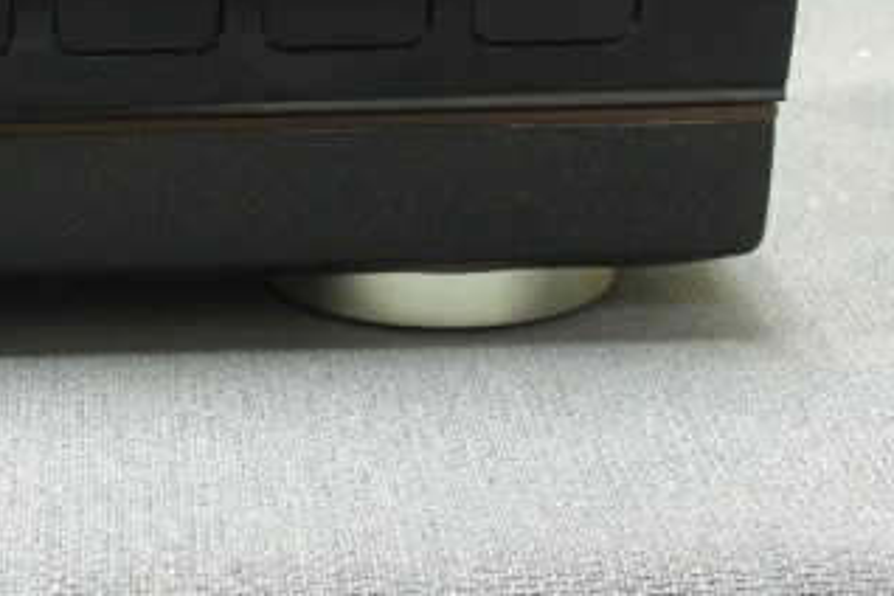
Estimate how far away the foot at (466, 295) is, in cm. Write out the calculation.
Opposite edges: (278, 289), (615, 282)
Actual size: about 5.2 cm
Size in the image = sqrt((615 - 278)^2 + (289 - 282)^2) = 337 px
Focal length: about 3320 px
Depth = focal length * actual size / size in the image = 3320 * 5.2 / 337 = 51.2 cm
